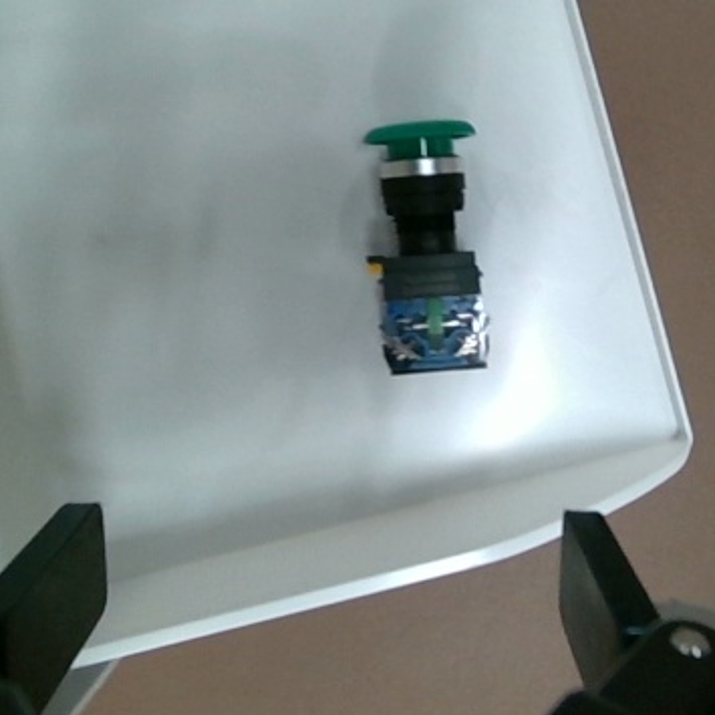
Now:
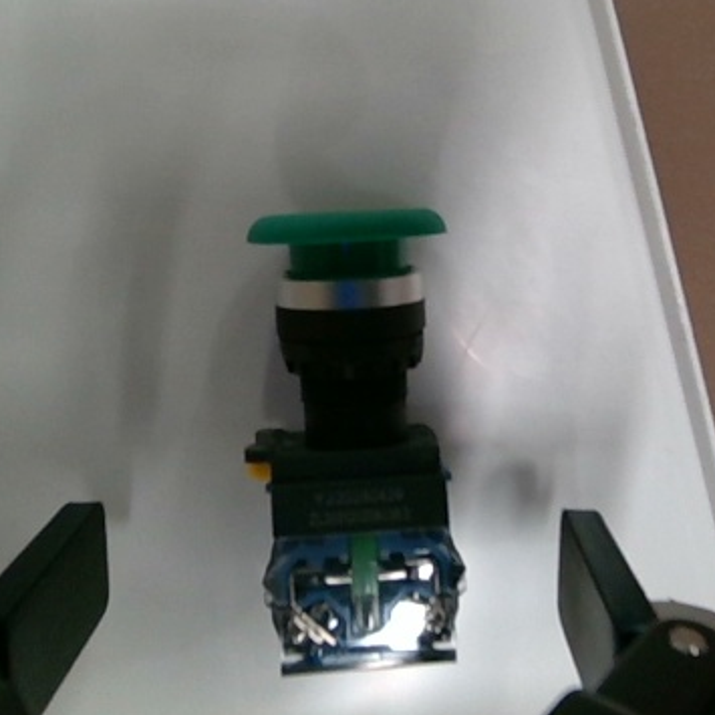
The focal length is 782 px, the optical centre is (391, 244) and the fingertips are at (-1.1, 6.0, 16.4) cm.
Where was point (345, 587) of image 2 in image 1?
[424, 330]
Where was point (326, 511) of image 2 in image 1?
[412, 286]
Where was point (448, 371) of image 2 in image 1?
[481, 219]
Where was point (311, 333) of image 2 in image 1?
[400, 190]
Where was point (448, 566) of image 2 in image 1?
[481, 317]
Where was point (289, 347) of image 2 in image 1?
[388, 200]
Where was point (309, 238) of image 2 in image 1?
[396, 136]
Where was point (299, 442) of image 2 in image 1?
[395, 254]
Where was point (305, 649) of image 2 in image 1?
[404, 362]
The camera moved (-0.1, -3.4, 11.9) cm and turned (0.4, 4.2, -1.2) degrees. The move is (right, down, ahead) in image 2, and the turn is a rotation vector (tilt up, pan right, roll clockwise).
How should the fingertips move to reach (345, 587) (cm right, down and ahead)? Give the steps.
Same point in image 1: (424, 330)
Lens distortion: small
Without the rotation = (424, 330) rotated by (-0.4, -4.2, 1.2) degrees = (365, 336)
Shift in y = 336 − 587 = -251 px
Pixels from centre = 336 − 244 = 92 px
Depth = (focal length × move down − pixels from centre × move ahead) ÷ shift = (782 × (-3.4) − 92 × 11.9) ÷ (-251) = (-2658.8 − 1094.8) ÷ (-251) = -3753.6 ÷ (-251) = 15.0 cm
Right of the camera = (x − centre x) × depth ÷ focal length = (345 − 391) × 15.0 ÷ 782 = -0.9 cm
Down from the camera = (y − centre y) × depth ÷ focal length = (587 − 244) × 15.0 ÷ 782 = 6.6 cm
From the fingertips = (right, down, depth) − fingertips = (-0.9, 6.6, 15.0) − (-1.1, 6.0, 16.4) = (0.2, 0.6, -1.4) cm
Between the fingers? yes
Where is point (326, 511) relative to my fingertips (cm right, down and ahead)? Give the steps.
Same point in image 1: (412, 286)
Lens distortion: small
Without the rotation = (412, 286) rotated by (-0.4, -4.2, 1.2) degrees = (354, 291)
Shift in y = 291 − 511 = -220 px
Pixels from centre = 291 − 244 = 47 px
Depth = (focal length × move down − pixels from centre × move ahead) ÷ shift = (782 × (-3.4) − 47 × 11.9) ÷ (-220) = (-2658.8 − 559.3) ÷ (-220) = -3218.1 ÷ (-220) = 14.6 cm
Right of the camera = (x − centre x) × depth ÷ focal length = (326 − 391) × 14.6 ÷ 782 = -1.2 cm
Down from the camera = (y − centre y) × depth ÷ focal length = (511 − 244) × 14.6 ÷ 782 = 5.0 cm
From the fingertips = (right, down, depth) − fingertips = (-1.2, 5.0, 14.6) − (-1.1, 6.0, 16.4) = (-0.1, -1.0, -1.8) cm
Between the fingers? maybe
